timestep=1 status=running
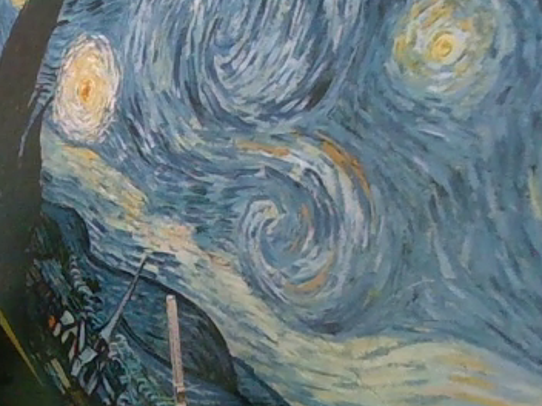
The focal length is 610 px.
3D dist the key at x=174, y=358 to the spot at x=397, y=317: 4.2 cm
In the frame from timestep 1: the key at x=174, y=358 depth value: 10.6 cm
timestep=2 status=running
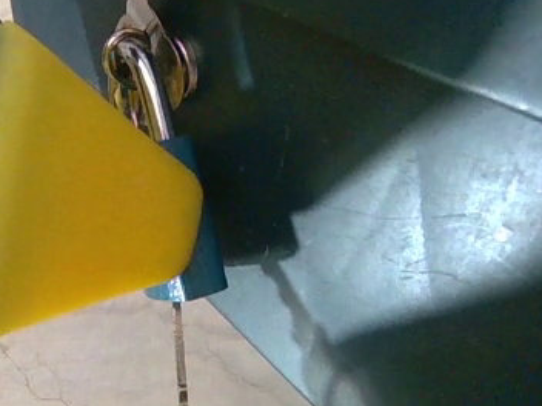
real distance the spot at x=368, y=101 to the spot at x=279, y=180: 2.1 cm
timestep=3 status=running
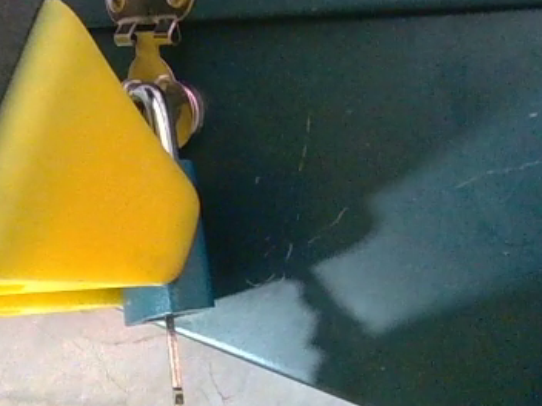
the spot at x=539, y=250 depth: 8.2 cm
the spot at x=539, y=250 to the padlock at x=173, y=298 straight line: 5.0 cm
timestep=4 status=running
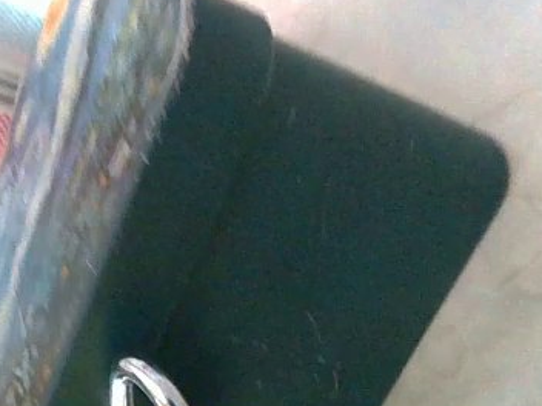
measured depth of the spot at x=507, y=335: 11.9 cm
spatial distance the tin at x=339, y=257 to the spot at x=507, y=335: 3.4 cm
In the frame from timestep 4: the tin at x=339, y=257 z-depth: 11.7 cm
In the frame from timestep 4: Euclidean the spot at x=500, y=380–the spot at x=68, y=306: 8.0 cm
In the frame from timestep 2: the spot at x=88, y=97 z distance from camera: 6.7 cm
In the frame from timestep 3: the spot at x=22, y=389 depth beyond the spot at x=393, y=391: 14.0 cm
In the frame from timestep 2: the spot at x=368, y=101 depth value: 7.3 cm
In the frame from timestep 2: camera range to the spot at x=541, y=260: 6.2 cm
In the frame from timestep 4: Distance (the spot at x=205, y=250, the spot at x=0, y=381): 6.4 cm
